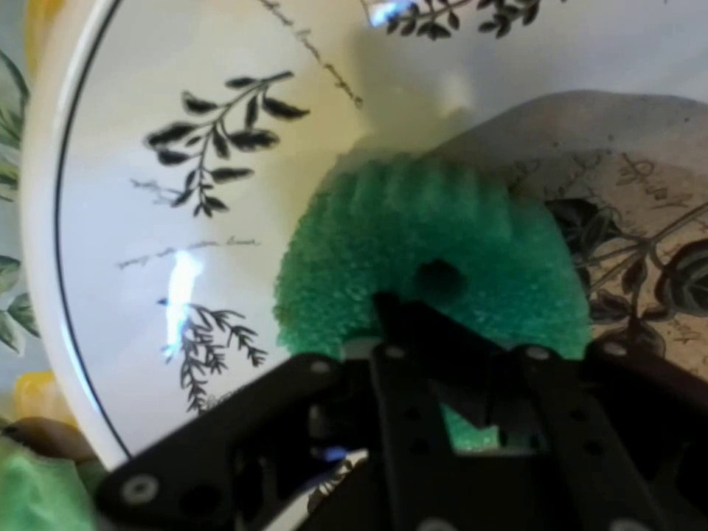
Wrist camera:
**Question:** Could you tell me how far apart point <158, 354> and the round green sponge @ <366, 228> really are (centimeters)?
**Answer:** Straight line: 10.4 cm.

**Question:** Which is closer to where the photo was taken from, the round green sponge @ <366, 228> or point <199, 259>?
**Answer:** It looks like the round green sponge @ <366, 228> is nearer.

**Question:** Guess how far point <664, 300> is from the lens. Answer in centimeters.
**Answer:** I'd say 18.8 cm.

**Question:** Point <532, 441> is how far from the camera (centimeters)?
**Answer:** Maybe 9.7 cm.

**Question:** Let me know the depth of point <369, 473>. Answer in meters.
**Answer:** Roughly 0.092 m from the viewpoint.

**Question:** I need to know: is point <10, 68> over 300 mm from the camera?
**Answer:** no

